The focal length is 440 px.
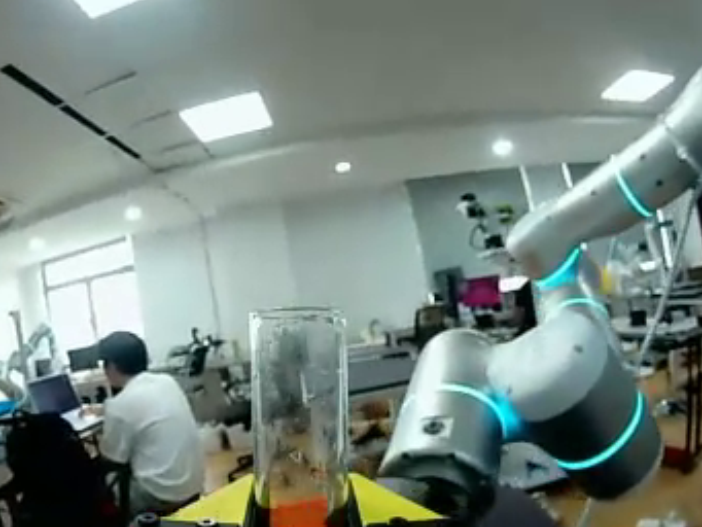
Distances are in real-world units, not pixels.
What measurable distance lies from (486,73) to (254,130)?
1.940 metres

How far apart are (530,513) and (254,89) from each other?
2.921 m

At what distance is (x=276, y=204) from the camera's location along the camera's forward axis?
520.2cm

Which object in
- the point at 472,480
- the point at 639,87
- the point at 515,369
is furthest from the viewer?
the point at 639,87

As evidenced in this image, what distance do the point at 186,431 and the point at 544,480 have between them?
1717mm

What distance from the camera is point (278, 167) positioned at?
4.243 m

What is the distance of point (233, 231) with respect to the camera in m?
5.114

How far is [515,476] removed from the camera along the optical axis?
1931mm

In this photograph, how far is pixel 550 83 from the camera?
3.301m

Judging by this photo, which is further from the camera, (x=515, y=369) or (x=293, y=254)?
(x=293, y=254)

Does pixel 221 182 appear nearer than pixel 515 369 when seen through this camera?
No

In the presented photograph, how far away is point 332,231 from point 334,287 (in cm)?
66.5

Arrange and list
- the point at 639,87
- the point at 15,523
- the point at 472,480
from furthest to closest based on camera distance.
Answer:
the point at 639,87 → the point at 15,523 → the point at 472,480

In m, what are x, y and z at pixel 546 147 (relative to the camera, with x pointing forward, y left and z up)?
(4.782, -2.363, 1.437)

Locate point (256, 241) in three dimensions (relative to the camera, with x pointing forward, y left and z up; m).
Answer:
(5.130, 1.118, 0.266)

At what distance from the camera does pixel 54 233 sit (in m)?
4.116

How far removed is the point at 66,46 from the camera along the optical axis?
1.685 metres

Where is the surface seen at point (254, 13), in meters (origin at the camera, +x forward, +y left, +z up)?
(1.994, 0.460, 1.334)

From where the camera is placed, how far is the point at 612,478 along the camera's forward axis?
0.959 ft

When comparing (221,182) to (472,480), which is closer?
(472,480)

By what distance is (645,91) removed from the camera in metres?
3.390

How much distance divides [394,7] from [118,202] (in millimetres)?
3192

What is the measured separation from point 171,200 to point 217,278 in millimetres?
1132
